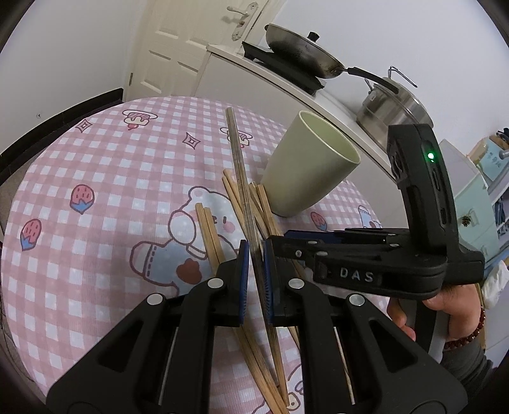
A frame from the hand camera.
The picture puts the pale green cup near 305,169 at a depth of 16.9 centimeters.
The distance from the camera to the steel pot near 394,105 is 47.8 centimeters.
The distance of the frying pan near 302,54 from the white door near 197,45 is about 74.3 centimeters.
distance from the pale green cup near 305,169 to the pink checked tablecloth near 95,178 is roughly 19.7 centimeters
